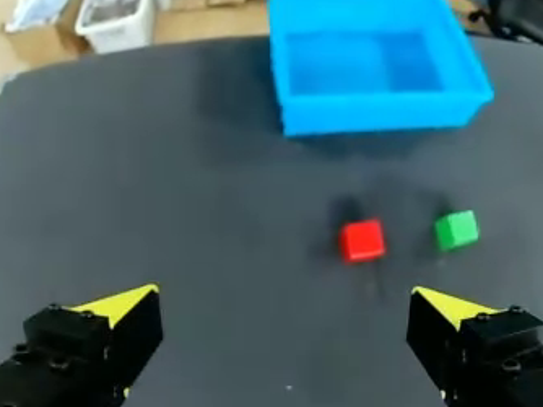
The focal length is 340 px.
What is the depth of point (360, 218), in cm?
32.6
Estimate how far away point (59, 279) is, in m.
0.276
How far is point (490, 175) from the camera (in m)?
0.352
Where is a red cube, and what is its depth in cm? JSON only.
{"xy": [363, 241], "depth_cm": 28.8}
